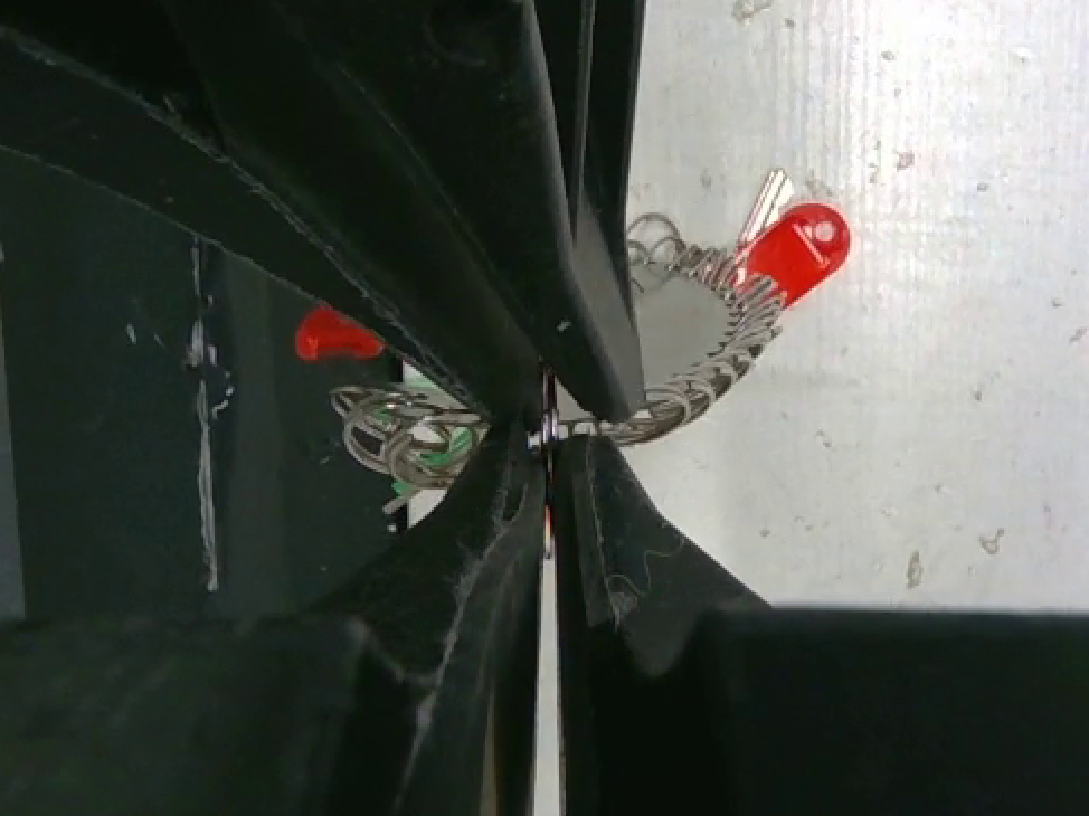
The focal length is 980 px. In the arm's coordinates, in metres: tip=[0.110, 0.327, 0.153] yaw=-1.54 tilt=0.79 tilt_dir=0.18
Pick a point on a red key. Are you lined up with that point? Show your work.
Red key: at (801, 249)
Where the gripper would land if lowered straight down: (627, 343)
Gap right in the picture ≈ 0.051 m
Gap up in the picture ≈ 0.028 m
Picture right, in the arm's axes = (cos(yaw), sin(yaw)) = (cos(-1.54), sin(-1.54)) = (0.031, -1.000)
Picture up, in the arm's axes = (-sin(yaw), cos(yaw)) = (1.000, 0.031)
Move = gap right × picture right + gap up × picture up = 0.051 × (0.031, -1.000) + 0.028 × (1.000, 0.031) = (0.030, -0.050) m
New position = tip + move = (0.110, 0.327) + (0.030, -0.050) = (0.140, 0.277) m
Length of the move = √(0.030² + (-0.050)²) = 0.058 m
Lined up (within 0.02 m)? 0.058 ≥ 0.02, so no
